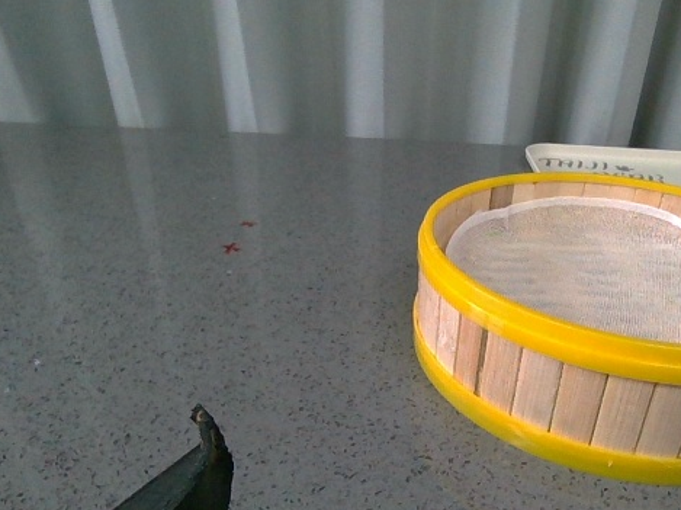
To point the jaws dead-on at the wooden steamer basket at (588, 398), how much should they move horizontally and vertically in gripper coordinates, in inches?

Right 2.3 inches, down 2.5 inches

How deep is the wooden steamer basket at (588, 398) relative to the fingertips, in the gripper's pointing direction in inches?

About 4.1 inches

